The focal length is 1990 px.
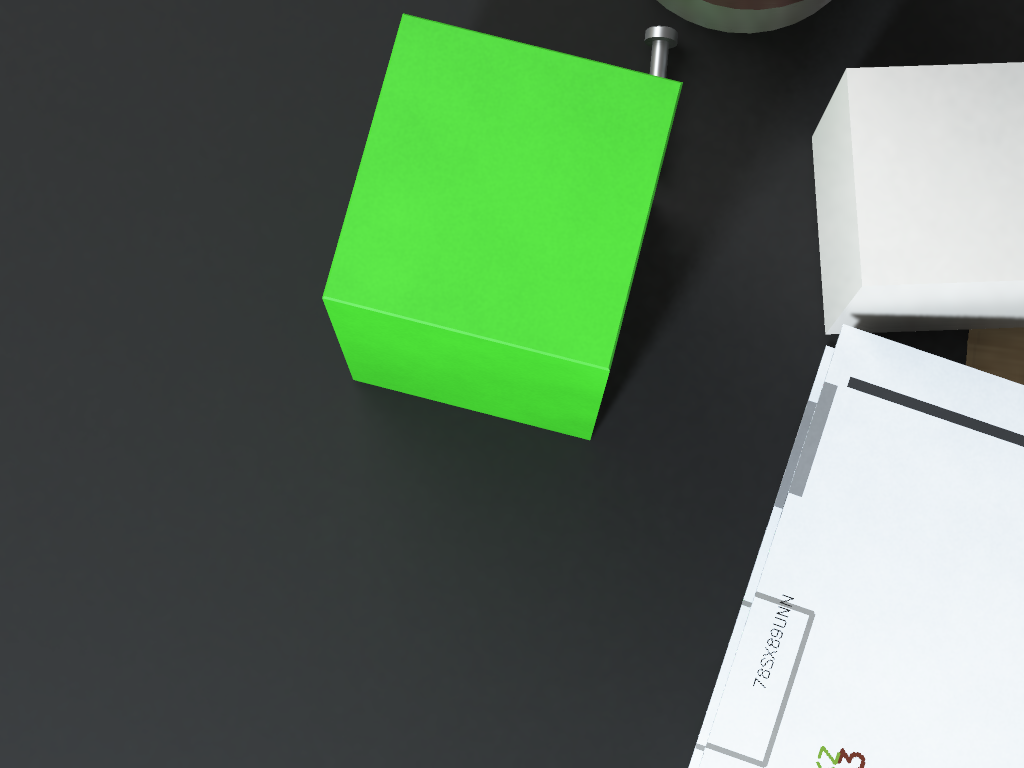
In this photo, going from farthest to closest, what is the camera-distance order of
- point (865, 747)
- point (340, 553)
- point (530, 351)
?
point (340, 553) > point (865, 747) > point (530, 351)

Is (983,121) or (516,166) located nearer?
(516,166)

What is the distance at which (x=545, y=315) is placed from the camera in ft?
1.212

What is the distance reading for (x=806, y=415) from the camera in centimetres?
44.8

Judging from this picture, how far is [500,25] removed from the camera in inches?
18.34

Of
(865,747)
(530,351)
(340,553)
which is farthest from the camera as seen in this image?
(340,553)

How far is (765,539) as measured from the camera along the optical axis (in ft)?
1.451

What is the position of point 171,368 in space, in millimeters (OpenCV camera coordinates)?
(-77, -4, 450)

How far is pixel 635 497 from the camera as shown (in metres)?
0.445

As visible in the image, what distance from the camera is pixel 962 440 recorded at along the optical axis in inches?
16.69

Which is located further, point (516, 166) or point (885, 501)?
point (885, 501)

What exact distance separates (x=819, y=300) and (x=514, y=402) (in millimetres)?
79

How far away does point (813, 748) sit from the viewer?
412 millimetres

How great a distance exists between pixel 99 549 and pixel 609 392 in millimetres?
119

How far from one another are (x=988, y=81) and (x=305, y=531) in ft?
0.579

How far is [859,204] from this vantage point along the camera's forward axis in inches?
16.12

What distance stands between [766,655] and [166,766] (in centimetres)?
13.2

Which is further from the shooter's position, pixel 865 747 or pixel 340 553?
pixel 340 553

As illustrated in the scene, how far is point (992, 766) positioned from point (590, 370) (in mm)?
124

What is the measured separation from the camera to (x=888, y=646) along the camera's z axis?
41.6 centimetres

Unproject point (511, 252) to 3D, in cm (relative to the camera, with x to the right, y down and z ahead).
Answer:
(0.0, -2.5, 37.2)

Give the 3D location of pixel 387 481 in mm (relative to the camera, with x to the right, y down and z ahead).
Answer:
(-28, 22, 446)

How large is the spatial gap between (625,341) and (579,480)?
3.4cm
